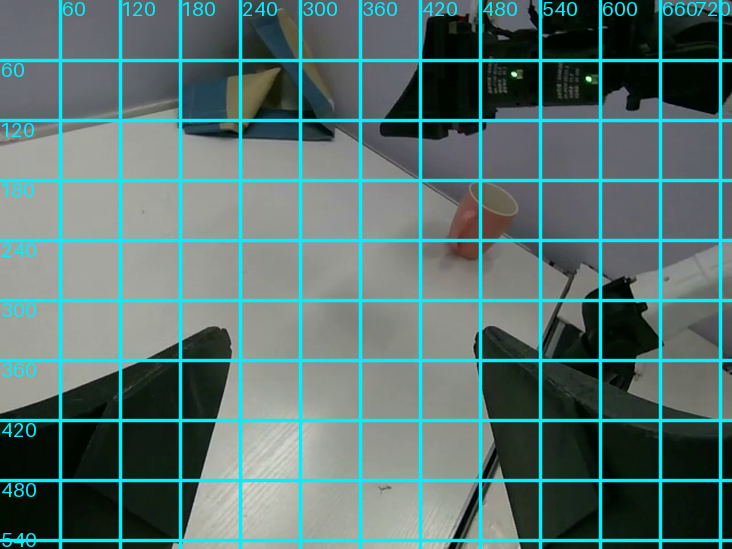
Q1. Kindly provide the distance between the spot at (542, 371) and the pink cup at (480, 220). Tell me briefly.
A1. roughly 58.3 cm

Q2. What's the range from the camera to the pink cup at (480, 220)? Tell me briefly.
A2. Depth: 65.7 cm.

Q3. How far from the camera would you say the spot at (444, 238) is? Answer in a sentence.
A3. It's roughly 73.6 cm from the lens.

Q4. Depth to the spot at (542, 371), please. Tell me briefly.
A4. About 9.8 cm from the camera.

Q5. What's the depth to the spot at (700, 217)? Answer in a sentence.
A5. That's 69.0 cm.

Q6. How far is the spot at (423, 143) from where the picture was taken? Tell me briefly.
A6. Approximately 88.0 cm.

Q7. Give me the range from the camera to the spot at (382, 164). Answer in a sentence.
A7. The depth is 84.0 cm.

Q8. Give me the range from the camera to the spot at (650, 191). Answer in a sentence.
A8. That's 70.9 cm.

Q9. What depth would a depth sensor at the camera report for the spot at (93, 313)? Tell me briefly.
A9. Looks like 43.6 cm.

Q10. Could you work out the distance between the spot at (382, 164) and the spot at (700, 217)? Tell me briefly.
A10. Straight line: 52.8 cm.

